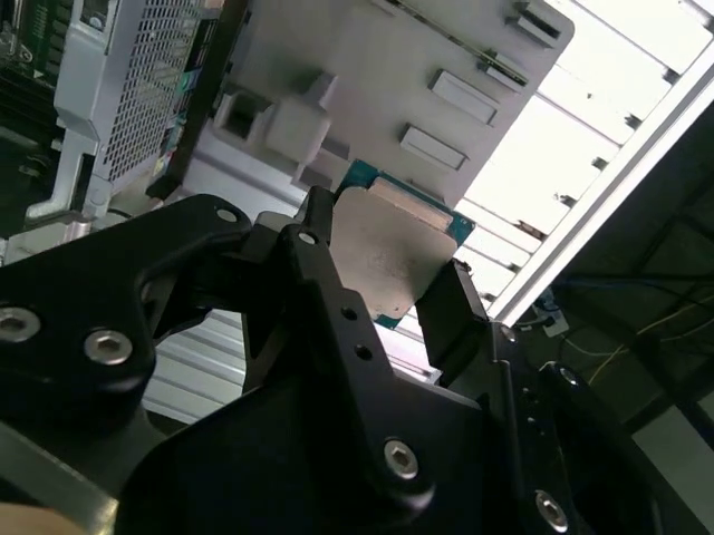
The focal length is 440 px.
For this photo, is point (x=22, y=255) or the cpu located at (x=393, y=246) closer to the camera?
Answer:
The cpu located at (x=393, y=246).
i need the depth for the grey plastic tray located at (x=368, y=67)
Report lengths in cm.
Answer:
33.9 cm.
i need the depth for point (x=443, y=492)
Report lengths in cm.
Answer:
6.8 cm.
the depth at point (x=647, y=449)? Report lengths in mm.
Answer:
1630 mm.
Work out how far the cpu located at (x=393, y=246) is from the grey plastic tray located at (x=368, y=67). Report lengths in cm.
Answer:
24.4 cm.
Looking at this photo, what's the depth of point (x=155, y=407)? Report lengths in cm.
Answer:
53.9 cm.
